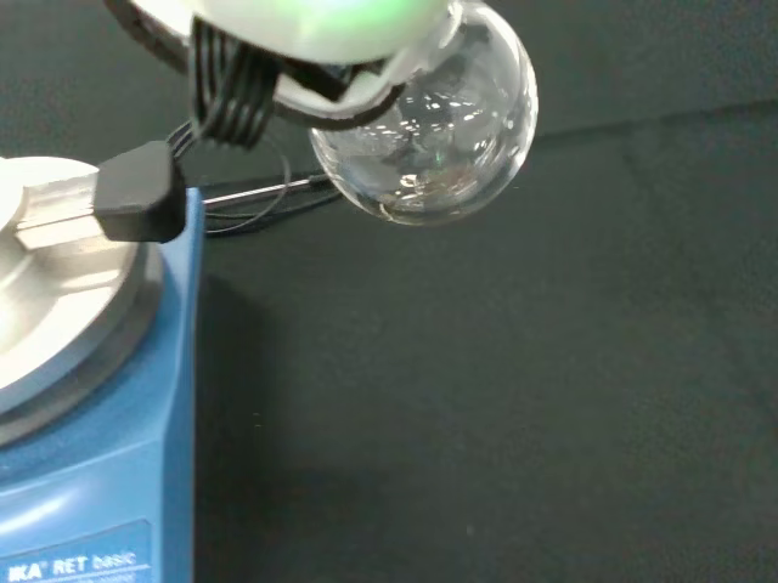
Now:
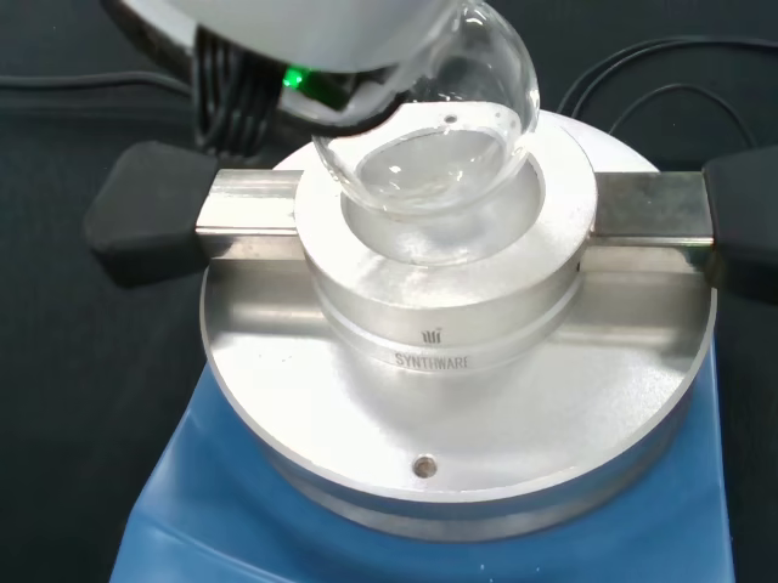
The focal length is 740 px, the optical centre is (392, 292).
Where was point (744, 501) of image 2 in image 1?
[264, 396]
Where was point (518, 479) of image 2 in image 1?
out of view
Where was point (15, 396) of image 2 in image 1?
out of view
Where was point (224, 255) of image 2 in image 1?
out of view
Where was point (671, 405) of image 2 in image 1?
[93, 319]
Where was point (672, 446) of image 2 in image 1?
[144, 356]
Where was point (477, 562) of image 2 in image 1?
out of view
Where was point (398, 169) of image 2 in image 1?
out of view
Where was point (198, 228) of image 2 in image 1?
out of view
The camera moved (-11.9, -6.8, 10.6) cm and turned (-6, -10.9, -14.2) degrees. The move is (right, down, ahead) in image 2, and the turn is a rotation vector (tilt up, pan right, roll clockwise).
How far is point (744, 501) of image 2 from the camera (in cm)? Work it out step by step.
Same point in image 1: (264, 396)
Lens distortion: small
With the camera's turn undone = (264, 396) rotated by (6, 10.9, 14.2) degrees = (394, 301)
Disparity in x = 394 - 744 = -350 px
Pixels from centre = 394 - 392 = 2 px
Depth = (focal length * move right - pixels from centre * move ahead) / disparity = (740 * (-11.9) - 2 * 10.6) / (-350) = (-8806 - 21.2) / (-350) = -8827.2 / (-350) = 25.2 cm
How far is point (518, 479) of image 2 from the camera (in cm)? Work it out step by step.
Same point in image 1: out of view, so can't triangulate
Depth: about 17.3 cm
